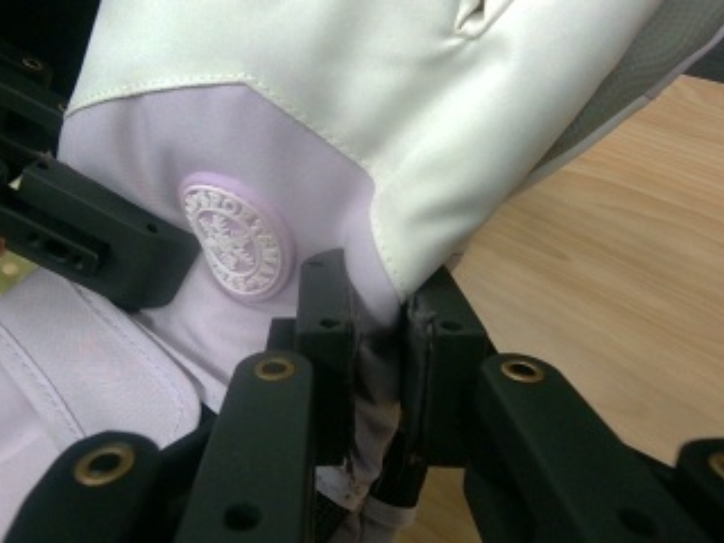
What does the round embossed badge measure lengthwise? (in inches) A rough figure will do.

1 inch.

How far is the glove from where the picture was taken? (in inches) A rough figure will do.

3 inches.

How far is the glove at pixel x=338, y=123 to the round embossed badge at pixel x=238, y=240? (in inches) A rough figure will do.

1 inch.

